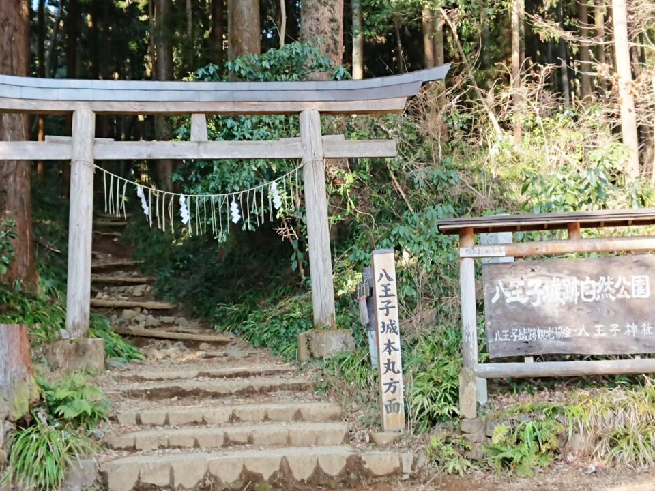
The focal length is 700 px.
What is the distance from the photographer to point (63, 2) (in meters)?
20.5

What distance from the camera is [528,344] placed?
6818 millimetres

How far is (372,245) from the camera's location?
1007cm

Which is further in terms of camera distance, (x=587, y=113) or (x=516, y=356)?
(x=587, y=113)

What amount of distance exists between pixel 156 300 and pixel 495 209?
6446 millimetres

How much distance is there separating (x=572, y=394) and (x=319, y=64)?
20.8ft

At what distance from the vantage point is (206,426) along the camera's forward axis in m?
6.78

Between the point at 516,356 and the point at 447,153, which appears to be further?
the point at 447,153

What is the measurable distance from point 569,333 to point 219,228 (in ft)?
25.8

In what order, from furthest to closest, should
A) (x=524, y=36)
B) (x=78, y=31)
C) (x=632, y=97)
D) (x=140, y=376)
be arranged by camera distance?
(x=78, y=31) > (x=524, y=36) > (x=632, y=97) > (x=140, y=376)

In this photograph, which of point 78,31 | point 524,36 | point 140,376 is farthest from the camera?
point 78,31

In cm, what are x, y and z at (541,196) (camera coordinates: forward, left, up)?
(978, -300, 68)

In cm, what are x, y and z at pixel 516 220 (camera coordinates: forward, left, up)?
(670, -182, 24)

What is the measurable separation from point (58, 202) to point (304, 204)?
847 cm

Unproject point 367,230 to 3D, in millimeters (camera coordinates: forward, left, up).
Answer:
(10355, -592, 218)

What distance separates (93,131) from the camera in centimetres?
850

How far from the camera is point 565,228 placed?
23.3 feet

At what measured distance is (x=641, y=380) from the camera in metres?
7.11

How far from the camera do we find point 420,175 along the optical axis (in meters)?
10.6

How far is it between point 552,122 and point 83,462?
940 cm

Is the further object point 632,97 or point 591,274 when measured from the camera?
point 632,97

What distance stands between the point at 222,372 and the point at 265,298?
3.44 m

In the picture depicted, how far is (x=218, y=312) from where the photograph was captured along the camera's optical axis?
11850 mm
